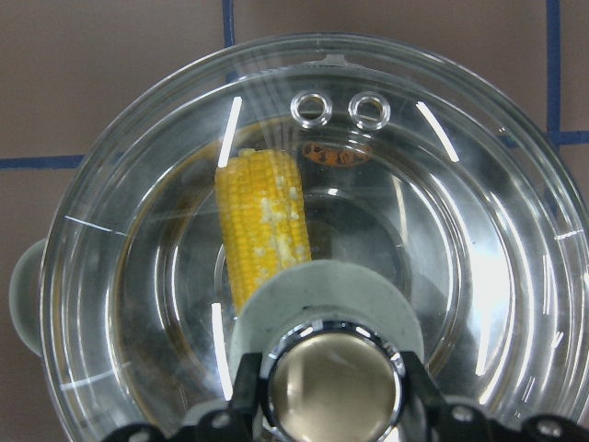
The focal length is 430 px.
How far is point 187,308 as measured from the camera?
0.26m

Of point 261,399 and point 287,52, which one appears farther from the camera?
point 287,52

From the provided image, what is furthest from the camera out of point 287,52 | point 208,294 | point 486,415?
point 208,294

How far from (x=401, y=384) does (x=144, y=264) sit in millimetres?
155

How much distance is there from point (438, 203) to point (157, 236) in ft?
0.53

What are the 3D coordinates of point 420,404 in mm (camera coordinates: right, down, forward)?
(34, 53, 122)

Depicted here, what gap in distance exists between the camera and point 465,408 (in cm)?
11.1

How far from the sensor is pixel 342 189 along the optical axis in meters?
0.27

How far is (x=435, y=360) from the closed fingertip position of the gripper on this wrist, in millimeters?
120

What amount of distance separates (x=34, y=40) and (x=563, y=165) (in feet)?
1.20

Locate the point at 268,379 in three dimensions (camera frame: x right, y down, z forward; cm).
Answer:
(-1.0, 5.2, 13.6)

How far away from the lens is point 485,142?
0.20 metres

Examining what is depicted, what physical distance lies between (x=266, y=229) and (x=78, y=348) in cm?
10.7

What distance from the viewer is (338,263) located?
0.544 ft

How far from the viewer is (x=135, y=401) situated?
21.5 cm

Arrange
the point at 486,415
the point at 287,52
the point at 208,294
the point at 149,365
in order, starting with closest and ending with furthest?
the point at 486,415 < the point at 287,52 < the point at 149,365 < the point at 208,294

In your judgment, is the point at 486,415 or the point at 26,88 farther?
the point at 26,88

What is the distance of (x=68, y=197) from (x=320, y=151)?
0.13 meters

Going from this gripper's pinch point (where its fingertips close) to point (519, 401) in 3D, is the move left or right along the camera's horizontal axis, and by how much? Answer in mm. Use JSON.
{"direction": "right", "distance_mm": 98}

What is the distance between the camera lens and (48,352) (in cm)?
18.8

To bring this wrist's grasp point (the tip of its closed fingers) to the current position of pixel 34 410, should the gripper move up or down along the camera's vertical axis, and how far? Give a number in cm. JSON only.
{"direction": "down", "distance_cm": 9.9}

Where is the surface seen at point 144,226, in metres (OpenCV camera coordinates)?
(-0.082, 0.004, 0.223)

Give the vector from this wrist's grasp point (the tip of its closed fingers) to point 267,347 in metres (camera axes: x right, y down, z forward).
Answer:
(-0.022, -0.015, -0.011)

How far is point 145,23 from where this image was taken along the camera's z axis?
0.32 m

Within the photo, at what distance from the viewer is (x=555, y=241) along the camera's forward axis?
197 millimetres

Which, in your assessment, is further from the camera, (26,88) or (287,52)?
(26,88)

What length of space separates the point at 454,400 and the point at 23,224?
1.134 feet
